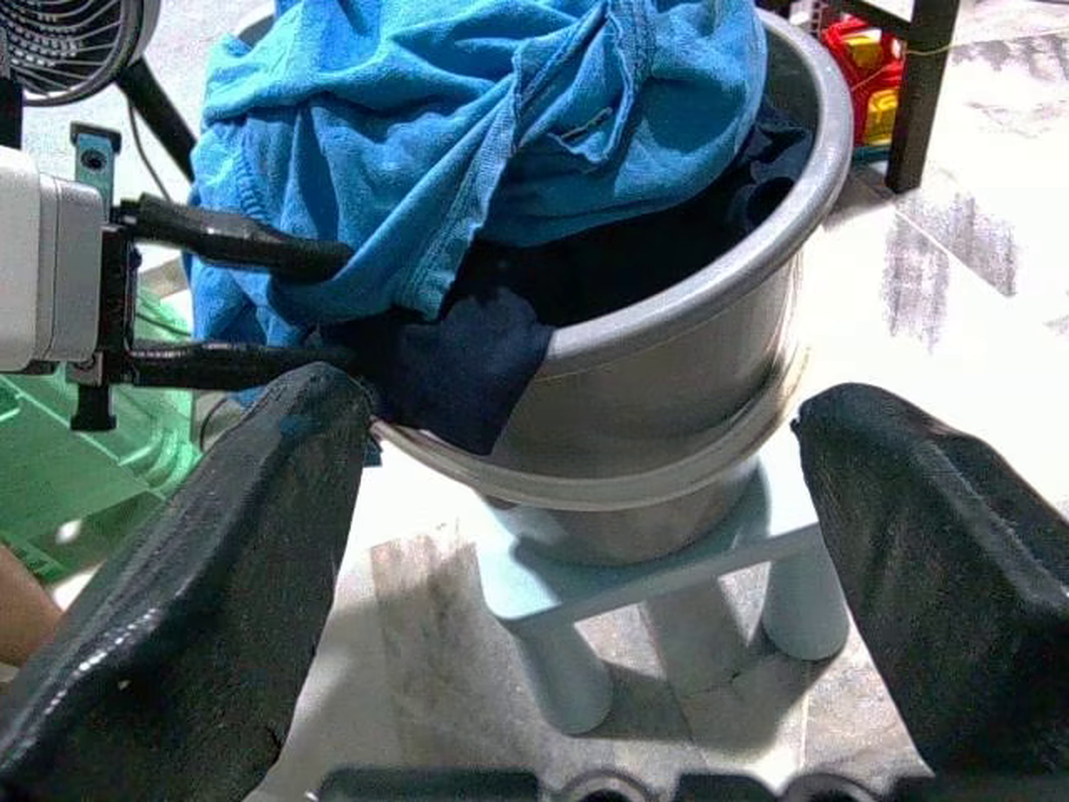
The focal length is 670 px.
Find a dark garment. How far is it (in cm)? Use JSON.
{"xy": [451, 376], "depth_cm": 25.5}
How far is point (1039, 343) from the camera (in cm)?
83.4
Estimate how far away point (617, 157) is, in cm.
26.3
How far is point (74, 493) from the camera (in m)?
0.979
